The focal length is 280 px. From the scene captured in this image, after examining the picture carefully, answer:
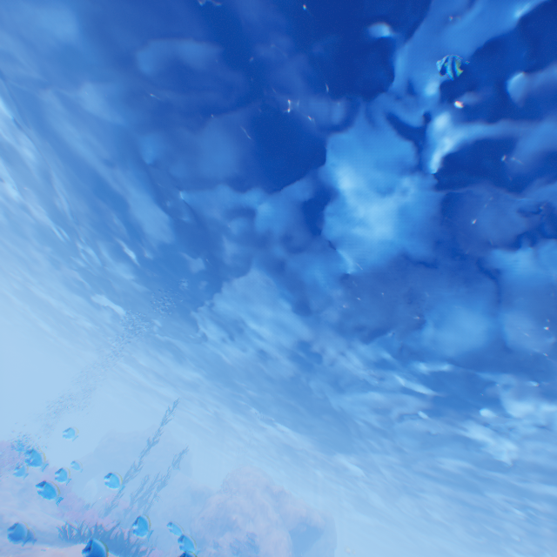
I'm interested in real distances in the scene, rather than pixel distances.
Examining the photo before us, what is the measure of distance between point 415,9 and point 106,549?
1243 cm

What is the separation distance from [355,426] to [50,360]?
71256 mm

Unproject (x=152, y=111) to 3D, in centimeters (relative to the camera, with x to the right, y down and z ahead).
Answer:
(-391, -518, 865)

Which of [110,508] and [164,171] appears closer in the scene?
[164,171]

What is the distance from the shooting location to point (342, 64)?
5988 millimetres

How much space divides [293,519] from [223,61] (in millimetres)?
29745

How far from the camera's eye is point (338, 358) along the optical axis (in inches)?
546

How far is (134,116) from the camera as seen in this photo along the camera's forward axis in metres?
9.02

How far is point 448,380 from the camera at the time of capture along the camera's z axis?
38.1 feet

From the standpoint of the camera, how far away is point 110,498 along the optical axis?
2222 cm

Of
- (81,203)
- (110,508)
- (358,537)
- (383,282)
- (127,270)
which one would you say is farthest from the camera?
(358,537)

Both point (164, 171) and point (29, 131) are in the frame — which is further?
point (29, 131)

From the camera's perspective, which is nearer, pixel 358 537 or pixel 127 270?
pixel 127 270

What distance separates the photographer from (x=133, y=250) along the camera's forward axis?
48.5ft

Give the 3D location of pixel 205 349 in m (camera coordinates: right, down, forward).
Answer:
(-5.26, 5.14, 20.17)

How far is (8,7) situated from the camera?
8.23 meters

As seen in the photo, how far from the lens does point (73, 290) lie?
23.1 meters

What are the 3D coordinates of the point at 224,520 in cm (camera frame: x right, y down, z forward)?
(-409, 1851, 2127)

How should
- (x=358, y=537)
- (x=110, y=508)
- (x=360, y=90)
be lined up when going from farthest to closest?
1. (x=358, y=537)
2. (x=110, y=508)
3. (x=360, y=90)

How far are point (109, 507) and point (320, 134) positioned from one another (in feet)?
80.6

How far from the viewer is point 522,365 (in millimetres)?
9508

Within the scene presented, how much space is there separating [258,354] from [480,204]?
13.8 metres

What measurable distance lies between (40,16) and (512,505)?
3161 cm
